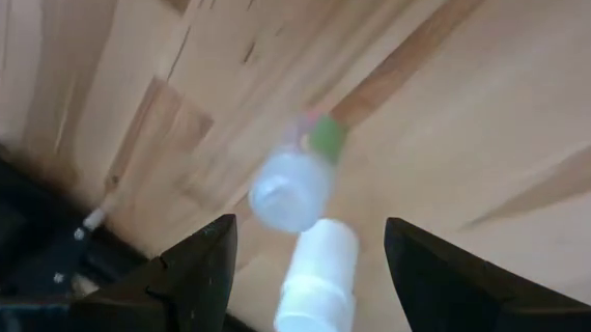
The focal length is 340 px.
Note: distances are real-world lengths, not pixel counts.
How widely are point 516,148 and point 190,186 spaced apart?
20.6 cm

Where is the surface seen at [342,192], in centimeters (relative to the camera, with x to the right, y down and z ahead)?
(3.0, 1.7, 21.7)

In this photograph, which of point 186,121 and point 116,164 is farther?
point 116,164

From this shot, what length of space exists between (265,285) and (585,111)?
0.842 feet

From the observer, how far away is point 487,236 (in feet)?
0.694

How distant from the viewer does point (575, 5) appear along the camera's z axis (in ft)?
0.441

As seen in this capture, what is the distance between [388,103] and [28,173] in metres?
0.306

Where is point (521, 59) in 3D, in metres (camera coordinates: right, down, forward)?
(0.098, -0.046, 0.149)

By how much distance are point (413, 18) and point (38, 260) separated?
0.336 meters

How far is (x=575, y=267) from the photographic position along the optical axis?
21.0 cm

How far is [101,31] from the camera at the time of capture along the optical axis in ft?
0.613

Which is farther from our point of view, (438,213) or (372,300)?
(372,300)

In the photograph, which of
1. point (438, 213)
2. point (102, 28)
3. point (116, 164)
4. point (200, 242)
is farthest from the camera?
point (116, 164)

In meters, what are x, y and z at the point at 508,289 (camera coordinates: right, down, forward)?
(0.040, 0.023, 0.063)

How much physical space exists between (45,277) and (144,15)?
24.6cm

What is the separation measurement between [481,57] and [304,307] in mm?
154

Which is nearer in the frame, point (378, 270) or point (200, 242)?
point (200, 242)

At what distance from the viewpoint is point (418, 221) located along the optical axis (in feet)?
0.711

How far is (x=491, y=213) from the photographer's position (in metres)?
0.201

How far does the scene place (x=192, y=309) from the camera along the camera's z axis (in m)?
0.067

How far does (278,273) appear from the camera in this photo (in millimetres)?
288

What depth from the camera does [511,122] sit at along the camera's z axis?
0.546 ft

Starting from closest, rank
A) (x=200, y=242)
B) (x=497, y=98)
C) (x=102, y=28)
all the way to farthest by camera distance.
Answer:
(x=200, y=242) → (x=497, y=98) → (x=102, y=28)
